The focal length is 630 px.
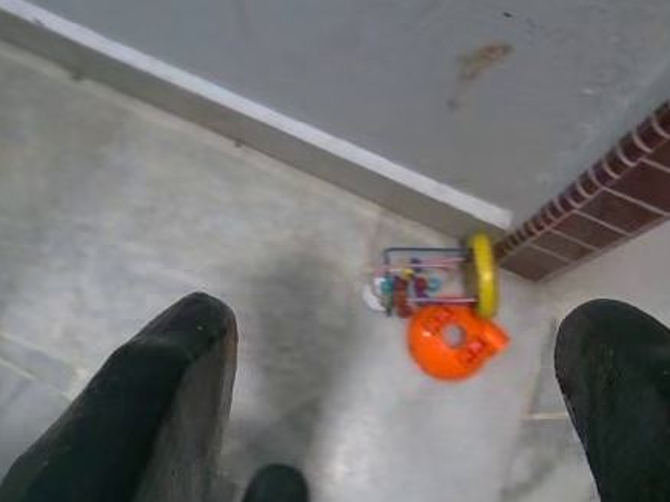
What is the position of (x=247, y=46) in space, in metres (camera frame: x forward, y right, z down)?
(0.552, -0.076, -0.176)

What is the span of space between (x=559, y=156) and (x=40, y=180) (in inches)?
21.31

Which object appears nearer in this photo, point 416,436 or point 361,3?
point 361,3

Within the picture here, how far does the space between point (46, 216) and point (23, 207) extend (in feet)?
0.091

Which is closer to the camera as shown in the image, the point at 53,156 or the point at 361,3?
the point at 361,3

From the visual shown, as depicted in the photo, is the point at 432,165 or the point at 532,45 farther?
the point at 432,165

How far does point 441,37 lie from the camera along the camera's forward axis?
1.433 ft

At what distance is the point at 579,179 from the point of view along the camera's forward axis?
0.491 m

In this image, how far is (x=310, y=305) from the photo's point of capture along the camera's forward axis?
681mm

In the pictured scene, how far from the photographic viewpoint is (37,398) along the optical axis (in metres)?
0.642

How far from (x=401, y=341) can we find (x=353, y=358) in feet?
0.181

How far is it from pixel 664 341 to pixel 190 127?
692mm

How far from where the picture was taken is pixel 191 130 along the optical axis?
0.721 meters

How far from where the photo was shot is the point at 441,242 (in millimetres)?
710

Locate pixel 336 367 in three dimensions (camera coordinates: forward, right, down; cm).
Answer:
(66.5, 0.1, 12.4)

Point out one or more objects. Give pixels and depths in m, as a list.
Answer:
- keys (442, 311): 0.663 m
- marble floor (82, 200): 0.696 m

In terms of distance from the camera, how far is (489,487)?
2.108ft

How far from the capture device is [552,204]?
1.780 feet
